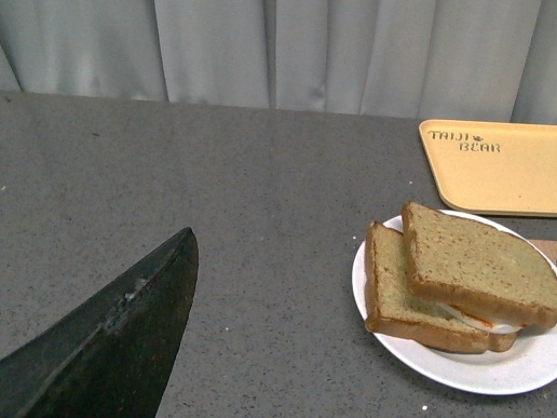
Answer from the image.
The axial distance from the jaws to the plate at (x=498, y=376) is 12 cm.
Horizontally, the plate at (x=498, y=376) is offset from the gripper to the right.
